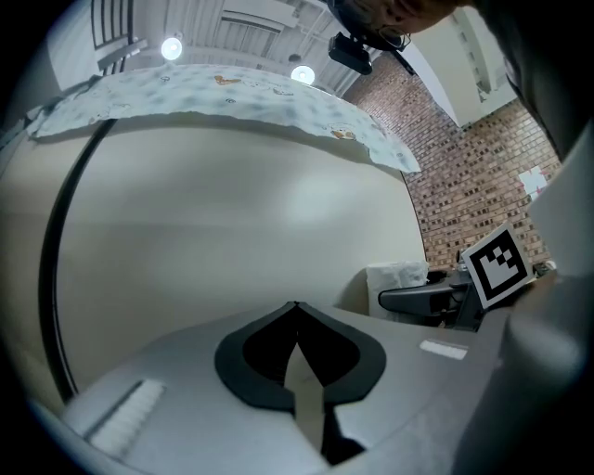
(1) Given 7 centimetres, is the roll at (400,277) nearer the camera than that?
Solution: No.
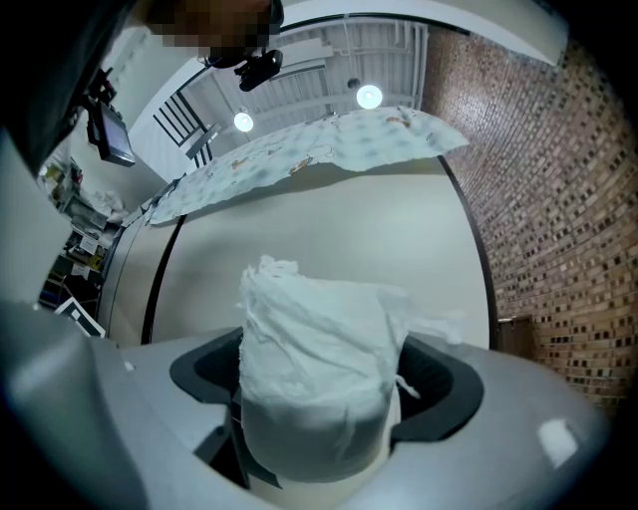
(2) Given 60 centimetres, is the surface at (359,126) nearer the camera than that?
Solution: Yes.
